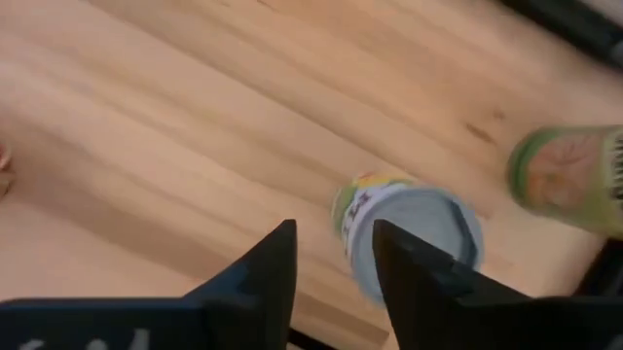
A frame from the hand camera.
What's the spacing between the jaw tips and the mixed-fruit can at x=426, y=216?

0.059 m

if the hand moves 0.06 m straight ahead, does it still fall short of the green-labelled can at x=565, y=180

yep

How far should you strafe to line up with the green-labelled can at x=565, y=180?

0.147 m right

